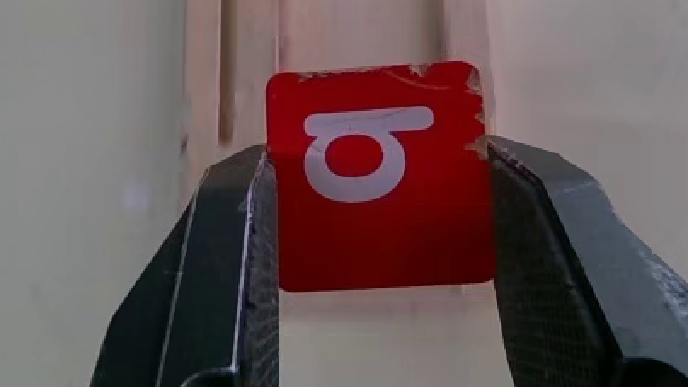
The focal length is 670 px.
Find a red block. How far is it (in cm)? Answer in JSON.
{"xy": [377, 155], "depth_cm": 9.6}
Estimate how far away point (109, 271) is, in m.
0.126
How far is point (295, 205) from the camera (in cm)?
9.6
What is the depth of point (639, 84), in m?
0.135
